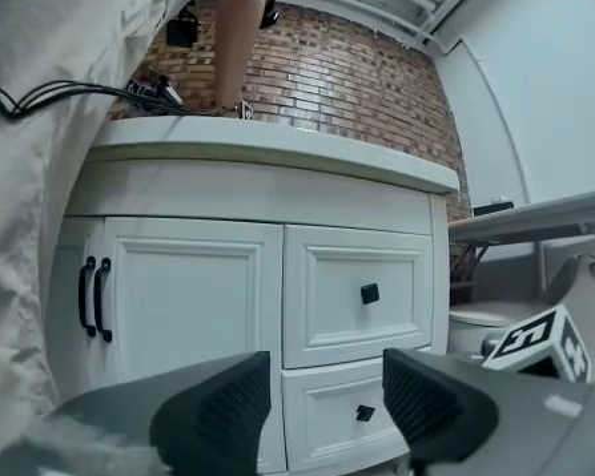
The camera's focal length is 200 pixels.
Between the surface at (x=220, y=213) and the surface at (x=489, y=217), the one more in the foreground is the surface at (x=220, y=213).
The picture puts the surface at (x=301, y=67) at a depth of 87.3 centimeters.
The surface at (x=236, y=263) is at a depth of 28.0 centimeters.
